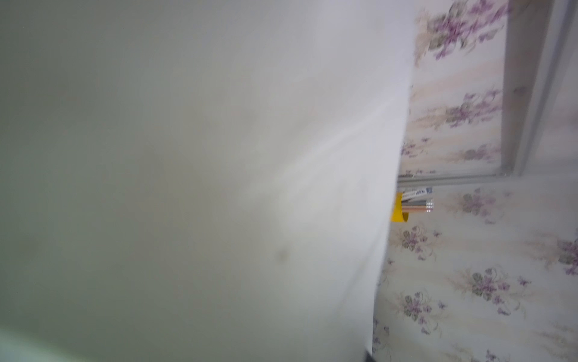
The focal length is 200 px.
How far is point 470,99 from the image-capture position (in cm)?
43.2

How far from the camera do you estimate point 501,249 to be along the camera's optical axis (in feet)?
2.027

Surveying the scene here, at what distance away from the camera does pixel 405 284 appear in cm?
73.9

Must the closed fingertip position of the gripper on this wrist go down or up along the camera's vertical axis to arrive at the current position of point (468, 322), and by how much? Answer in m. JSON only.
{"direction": "down", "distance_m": 0.357}

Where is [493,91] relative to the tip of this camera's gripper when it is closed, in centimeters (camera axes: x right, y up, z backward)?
(41.6, 21.4, -30.9)

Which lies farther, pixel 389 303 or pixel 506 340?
pixel 389 303

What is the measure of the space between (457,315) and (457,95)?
0.624m

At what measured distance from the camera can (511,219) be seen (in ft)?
2.052

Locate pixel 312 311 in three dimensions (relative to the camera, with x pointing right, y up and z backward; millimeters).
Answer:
(12, -57, -94)

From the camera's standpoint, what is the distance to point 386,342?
716mm

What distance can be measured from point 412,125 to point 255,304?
59.8 centimetres

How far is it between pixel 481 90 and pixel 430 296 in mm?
615

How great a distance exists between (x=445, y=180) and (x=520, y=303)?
37.5cm

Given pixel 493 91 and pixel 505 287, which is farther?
pixel 505 287

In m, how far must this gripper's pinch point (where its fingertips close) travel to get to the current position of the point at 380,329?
0.866

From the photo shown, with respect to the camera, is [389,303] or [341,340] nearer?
[341,340]

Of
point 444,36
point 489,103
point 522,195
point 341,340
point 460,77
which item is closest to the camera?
point 341,340

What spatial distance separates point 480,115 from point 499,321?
1.819 feet

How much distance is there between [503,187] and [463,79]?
496 mm

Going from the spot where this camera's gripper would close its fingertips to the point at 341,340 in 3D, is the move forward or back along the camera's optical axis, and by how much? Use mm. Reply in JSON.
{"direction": "back", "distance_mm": 33}

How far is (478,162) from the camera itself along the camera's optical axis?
2.071 feet

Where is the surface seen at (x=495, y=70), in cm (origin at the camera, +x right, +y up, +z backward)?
(37.9, 18.3, -36.5)

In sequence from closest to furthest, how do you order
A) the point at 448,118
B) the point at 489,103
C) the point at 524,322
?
the point at 489,103 < the point at 448,118 < the point at 524,322

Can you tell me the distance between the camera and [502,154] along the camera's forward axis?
1.896ft

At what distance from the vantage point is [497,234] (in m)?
0.635

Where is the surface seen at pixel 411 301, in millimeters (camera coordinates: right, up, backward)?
(439, -403, -711)

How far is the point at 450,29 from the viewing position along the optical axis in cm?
31.7
